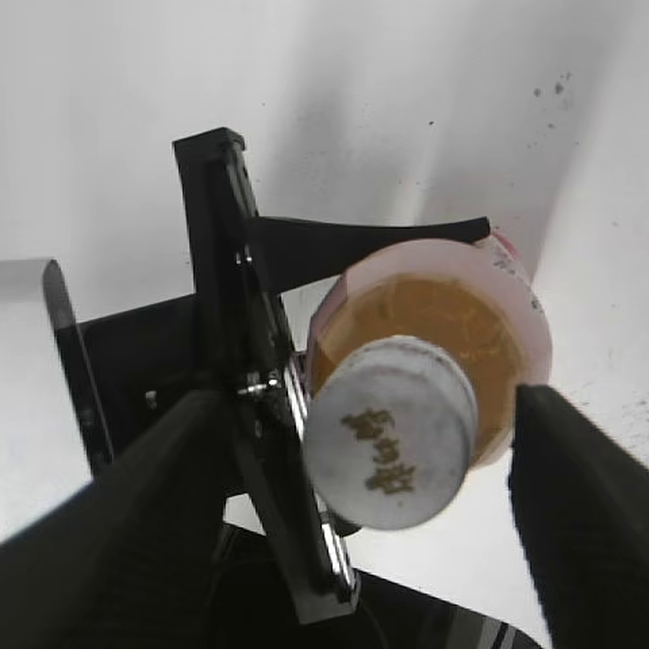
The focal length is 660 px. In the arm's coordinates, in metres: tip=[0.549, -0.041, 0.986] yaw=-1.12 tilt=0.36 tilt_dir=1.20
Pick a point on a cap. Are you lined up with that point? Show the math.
Cap: pixel (392, 419)
Going straight down, the gripper lands at: (370, 438)
Error right in the picture ~ 0.007 m
Error up in the picture ~ 0.010 m
Picture right, in the arm's axes = (cos(yaw), sin(yaw)) = (cos(-1.12), sin(-1.12)) = (0.436, -0.900)
Picture up, in the arm's axes = (-sin(yaw), cos(yaw)) = (0.900, 0.436)
Move = error right * picture right + error up * picture up = 0.007 * (0.436, -0.900) + 0.010 * (0.900, 0.436) = (0.012, -0.002) m
Goal = tip + move = (0.549, -0.041) + (0.012, -0.002) = (0.561, -0.043) m
Length of the move = sqrt(0.012**2 + (-0.002)**2) = 0.012 m
Lined up (within 0.02 m)? 0.012 < 0.02, so yes
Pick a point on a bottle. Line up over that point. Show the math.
Bottle: pixel (422, 318)
Going straight down, the gripper lands at: (370, 438)
Error right in the picture ~ 0.006 m
Error up in the picture ~ 0.018 m
Picture right, in the arm's axes = (cos(yaw), sin(yaw)) = (cos(-1.12), sin(-1.12)) = (0.436, -0.900)
Picture up, in the arm's axes = (-sin(yaw), cos(yaw)) = (0.900, 0.436)
Move = error right * picture right + error up * picture up = 0.006 * (0.436, -0.900) + 0.018 * (0.900, 0.436) = (0.019, 0.002) m
Goal = tip + move = (0.549, -0.041) + (0.019, 0.002) = (0.568, -0.039) m
Length of the move = sqrt(0.019**2 + 0.002**2) = 0.019 m
Lined up already (within 0.02 m)? 0.019 < 0.02, so yes
